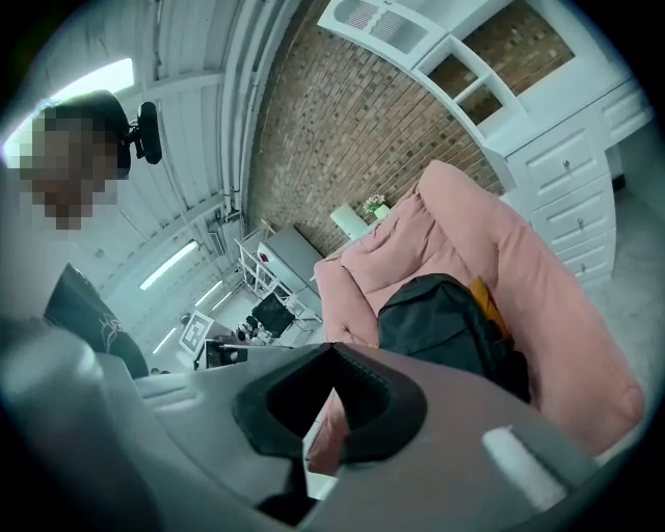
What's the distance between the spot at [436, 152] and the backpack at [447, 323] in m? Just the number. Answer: 1.16
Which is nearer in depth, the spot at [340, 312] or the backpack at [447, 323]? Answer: backpack at [447, 323]
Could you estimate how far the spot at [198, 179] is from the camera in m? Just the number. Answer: 1.70
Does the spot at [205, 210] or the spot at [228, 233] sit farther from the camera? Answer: spot at [228, 233]
